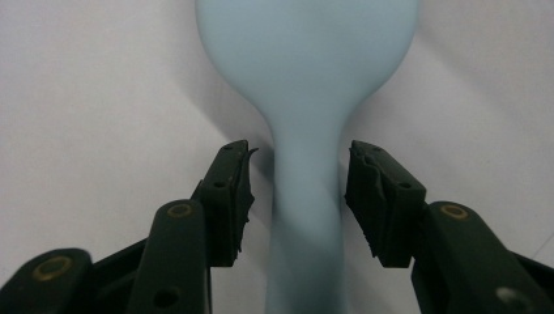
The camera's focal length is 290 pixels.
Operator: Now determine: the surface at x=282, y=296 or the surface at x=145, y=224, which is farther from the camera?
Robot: surface at x=145, y=224
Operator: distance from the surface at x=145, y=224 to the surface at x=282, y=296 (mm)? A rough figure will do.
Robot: 64
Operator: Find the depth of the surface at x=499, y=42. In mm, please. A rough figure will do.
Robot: 119
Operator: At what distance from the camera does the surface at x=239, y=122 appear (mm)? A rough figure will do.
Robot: 116
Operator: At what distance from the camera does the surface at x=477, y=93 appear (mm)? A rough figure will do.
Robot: 117
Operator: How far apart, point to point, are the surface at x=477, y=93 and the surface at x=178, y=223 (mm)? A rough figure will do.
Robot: 125
